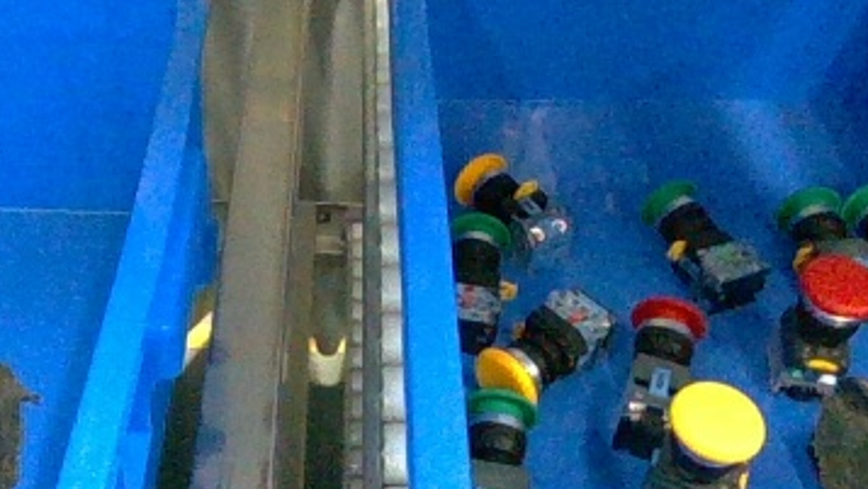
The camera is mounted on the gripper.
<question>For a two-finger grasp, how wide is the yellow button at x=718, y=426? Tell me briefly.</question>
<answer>The span of the yellow button at x=718, y=426 from edge to edge is 41 millimeters.</answer>
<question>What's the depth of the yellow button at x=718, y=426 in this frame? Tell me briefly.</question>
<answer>Looking through the camera, the yellow button at x=718, y=426 is about 418 millimeters away.</answer>
